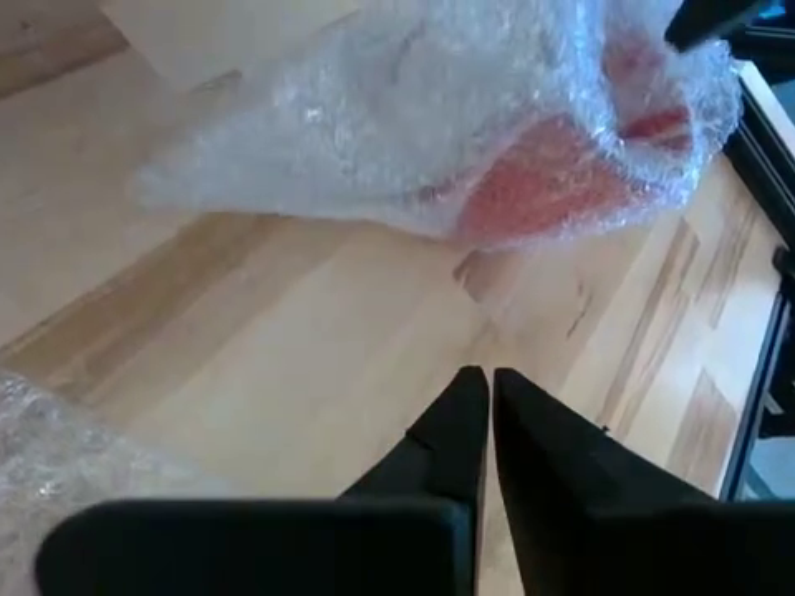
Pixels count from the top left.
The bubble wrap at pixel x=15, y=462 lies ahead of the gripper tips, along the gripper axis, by 3.8 cm.
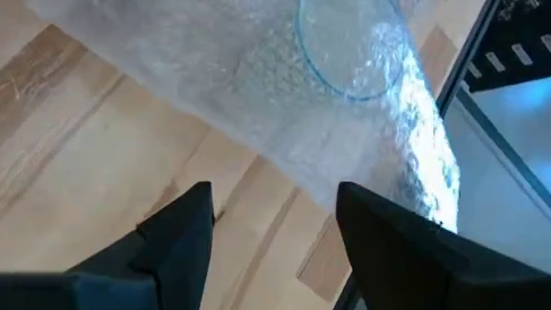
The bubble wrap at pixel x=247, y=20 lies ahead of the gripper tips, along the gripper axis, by 23.3 cm.
